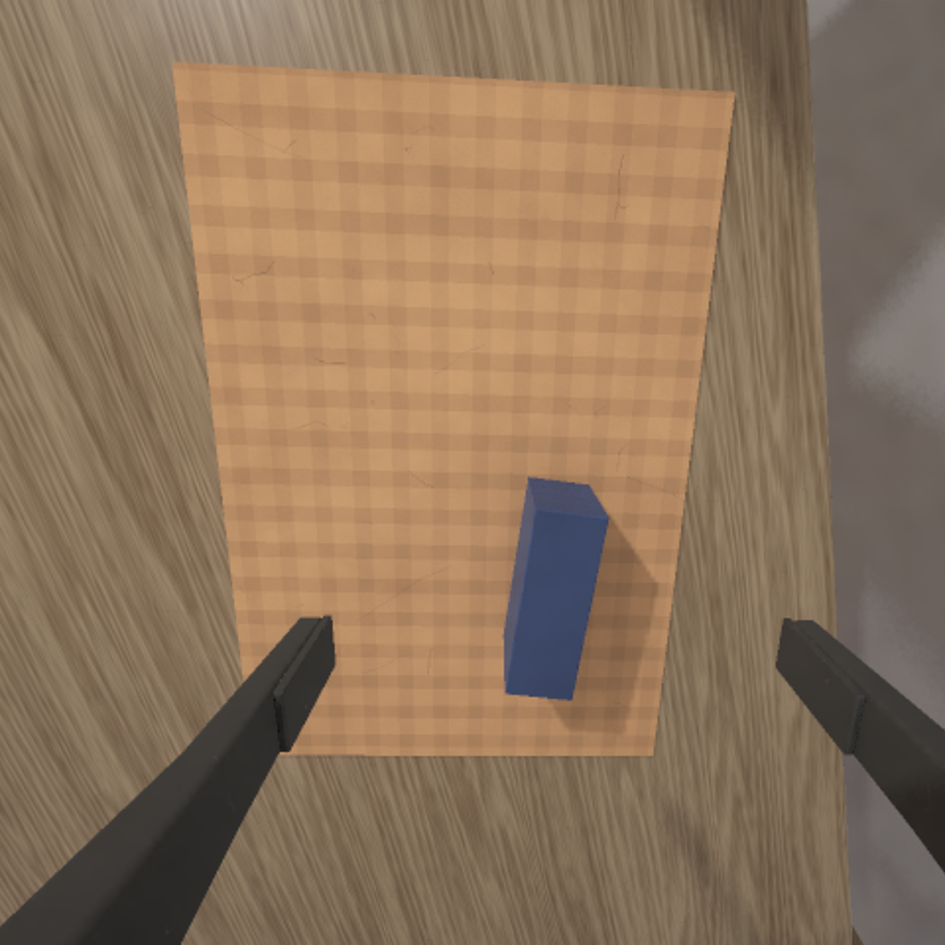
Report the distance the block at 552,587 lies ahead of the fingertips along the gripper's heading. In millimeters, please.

The block at 552,587 is 122 mm ahead.

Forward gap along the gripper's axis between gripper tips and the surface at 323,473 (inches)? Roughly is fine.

7 in.

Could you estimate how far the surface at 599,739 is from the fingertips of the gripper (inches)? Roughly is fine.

Roughly 10 in.

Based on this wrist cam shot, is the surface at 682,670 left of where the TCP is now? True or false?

false

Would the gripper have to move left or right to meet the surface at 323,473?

Left, that's it.

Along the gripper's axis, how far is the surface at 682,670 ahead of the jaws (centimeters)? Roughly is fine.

About 18 cm.

